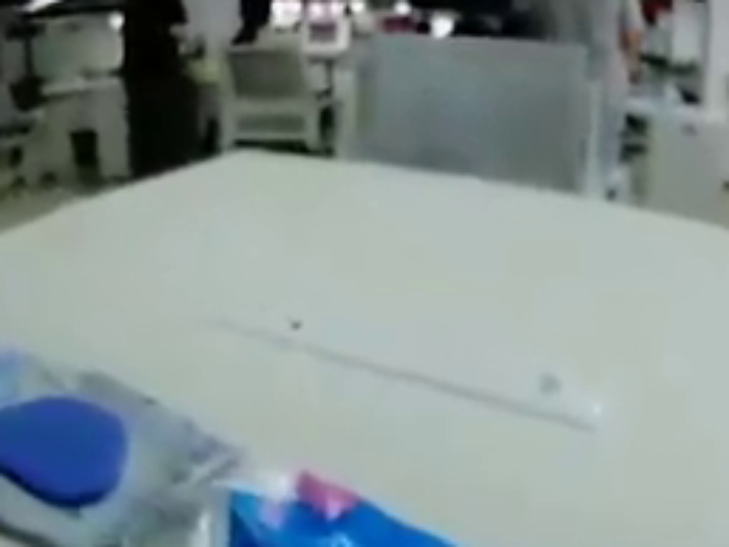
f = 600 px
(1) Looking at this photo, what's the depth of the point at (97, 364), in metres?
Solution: 0.406 m
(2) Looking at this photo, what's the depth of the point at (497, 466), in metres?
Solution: 0.319 m
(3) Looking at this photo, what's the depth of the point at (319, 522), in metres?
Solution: 0.248 m
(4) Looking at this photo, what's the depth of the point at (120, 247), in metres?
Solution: 0.641 m
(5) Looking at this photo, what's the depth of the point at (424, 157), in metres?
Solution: 1.242 m
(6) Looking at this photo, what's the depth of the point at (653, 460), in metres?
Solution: 0.320 m
